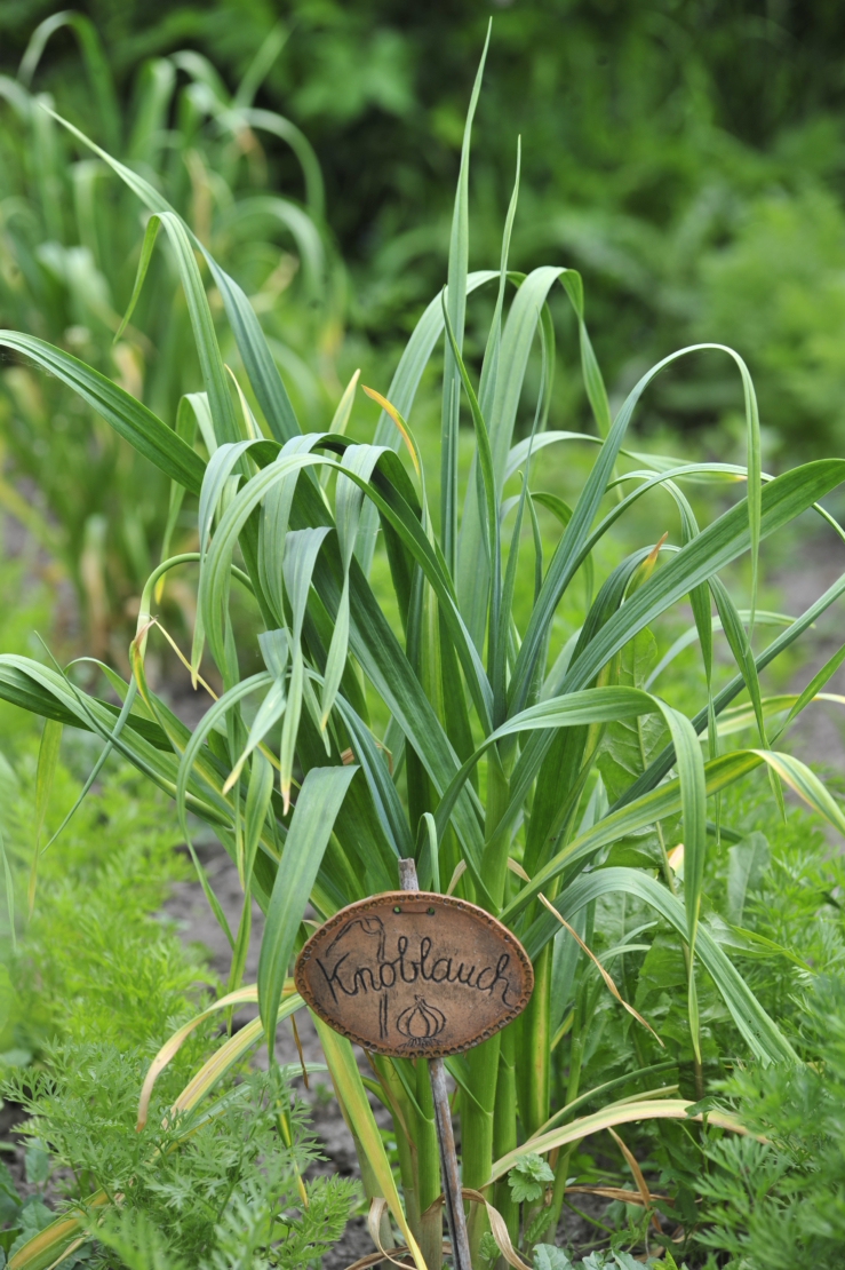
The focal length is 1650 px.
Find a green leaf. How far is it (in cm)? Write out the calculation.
Location: (455, 325)
Edge pixels: (452, 577), (486, 39)
Span in pixels = sqrt((486 - 452)**2 + (577 - 39)**2) = 539 px
True span ~ 31.4 cm
Distance from the camera = focal length * true span / span in pixels = 1650 * 31.4 / 539 = 96.1 cm
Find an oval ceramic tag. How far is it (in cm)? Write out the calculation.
Location: (414, 974)
Edge pixels: (294, 969), (533, 979)
Span in pixels = sqrt((533 - 294)**2 + (979 - 969)**2) = 239 px
True span ~ 12.8 cm
Distance from the camera = focal length * true span / span in pixels = 1650 * 12.8 / 239 = 88.4 cm
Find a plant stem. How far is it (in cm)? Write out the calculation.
Location: (505, 1128)
Edge pixels: (508, 1026), (512, 1243)
Span in pixels = sqrt((512 - 508)**2 + (1243 - 1026)**2) = 217 px
True span ~ 12.9 cm
Distance from the camera = focal length * true span / span in pixels = 1650 * 12.9 / 217 = 98.1 cm
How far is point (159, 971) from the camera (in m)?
1.078
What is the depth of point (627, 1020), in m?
1.030
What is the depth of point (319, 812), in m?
0.836
